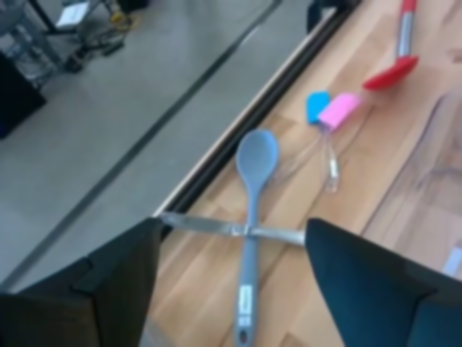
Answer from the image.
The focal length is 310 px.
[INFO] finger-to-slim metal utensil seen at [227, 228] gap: 0.254 metres
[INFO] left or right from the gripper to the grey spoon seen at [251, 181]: right
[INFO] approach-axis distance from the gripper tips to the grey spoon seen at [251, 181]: 0.276 metres
